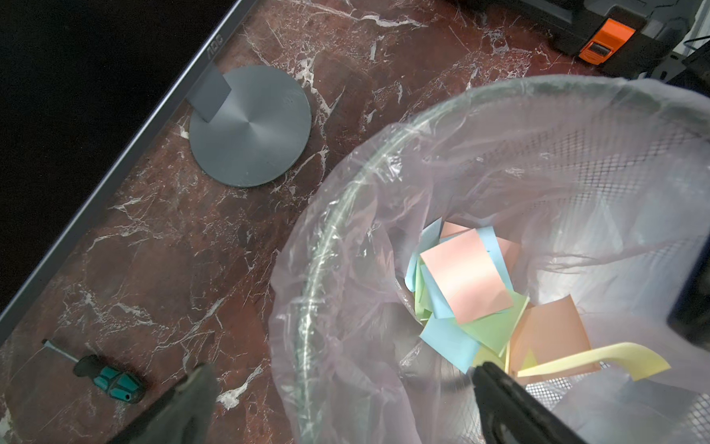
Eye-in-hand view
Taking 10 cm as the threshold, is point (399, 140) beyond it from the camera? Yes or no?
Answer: Yes
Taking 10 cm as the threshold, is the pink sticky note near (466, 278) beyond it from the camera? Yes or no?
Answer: Yes
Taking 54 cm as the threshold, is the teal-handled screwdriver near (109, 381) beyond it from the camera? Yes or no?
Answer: No
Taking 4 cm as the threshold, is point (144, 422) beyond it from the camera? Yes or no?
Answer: Yes
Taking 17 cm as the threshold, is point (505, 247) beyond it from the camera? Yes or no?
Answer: Yes
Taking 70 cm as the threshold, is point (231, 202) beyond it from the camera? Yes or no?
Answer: No
